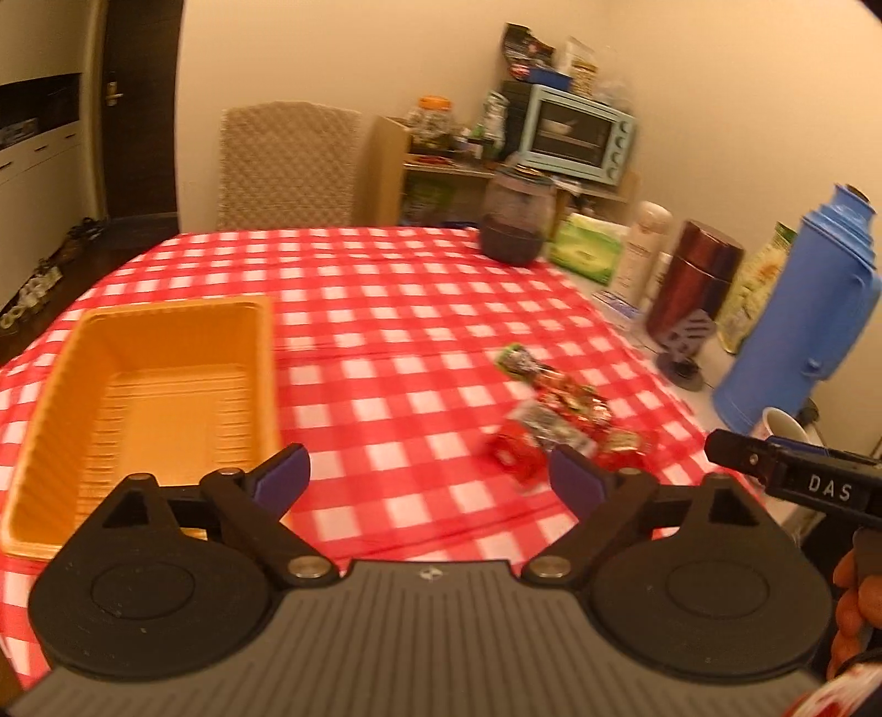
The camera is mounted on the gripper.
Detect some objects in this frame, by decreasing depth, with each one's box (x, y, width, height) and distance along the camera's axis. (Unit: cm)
1. toaster oven: [518, 85, 118, 100]; 125.7 cm
2. clear plastic jar: [405, 95, 49, 54]; 121.0 cm
3. woven chair: [217, 102, 144, 129]; 112.0 cm
4. green tissue pack: [548, 213, 80, 72]; 72.7 cm
5. clear plastic jar: [480, 165, 75, 101]; 65.9 cm
6. green food bag: [717, 223, 79, 131]; 60.1 cm
7. white spray bottle: [609, 201, 63, 106]; 59.6 cm
8. wrapped candy: [495, 344, 61, 42]; 45.4 cm
9. wrapped candy: [534, 367, 47, 28]; 43.0 cm
10. orange plastic tray: [0, 297, 281, 262]; 34.7 cm
11. wrapped candy: [489, 395, 103, 92]; 34.3 cm
12. wrapped candy: [591, 426, 67, 46]; 34.3 cm

